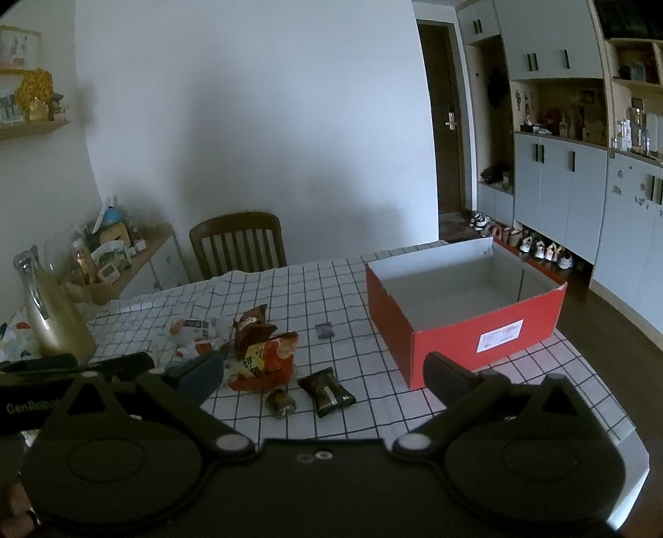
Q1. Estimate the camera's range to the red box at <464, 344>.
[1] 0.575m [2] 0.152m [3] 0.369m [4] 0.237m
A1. [3] 0.369m

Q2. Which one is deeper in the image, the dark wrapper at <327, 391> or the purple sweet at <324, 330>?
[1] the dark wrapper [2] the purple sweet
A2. [2] the purple sweet

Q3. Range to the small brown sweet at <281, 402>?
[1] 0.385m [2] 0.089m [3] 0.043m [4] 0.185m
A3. [1] 0.385m

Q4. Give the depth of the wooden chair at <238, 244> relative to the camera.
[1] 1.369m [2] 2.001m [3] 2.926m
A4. [1] 1.369m

